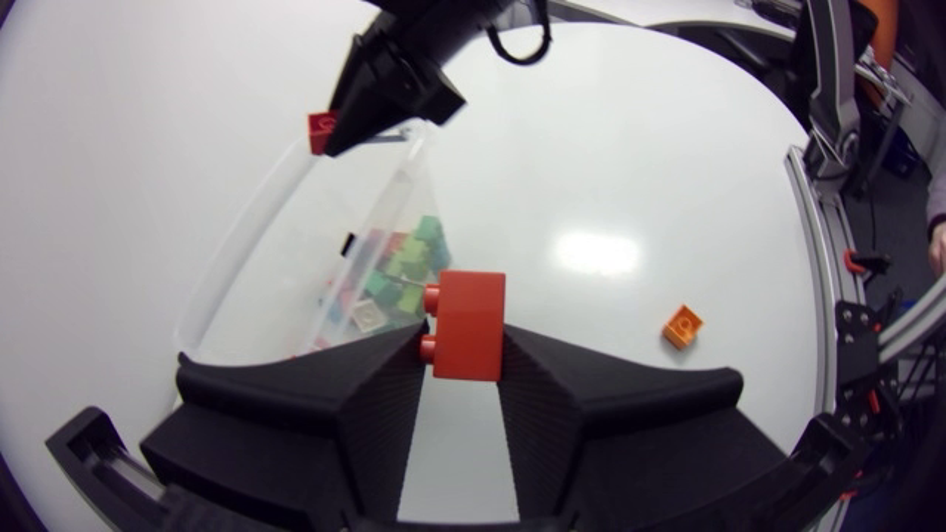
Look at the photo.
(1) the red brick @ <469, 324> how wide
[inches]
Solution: I'd say 0.8 inches.
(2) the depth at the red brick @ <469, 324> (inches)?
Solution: It's roughly 4.0 inches from the lens.
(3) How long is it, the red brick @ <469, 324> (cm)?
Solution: About 3.4 centimetres, I think.
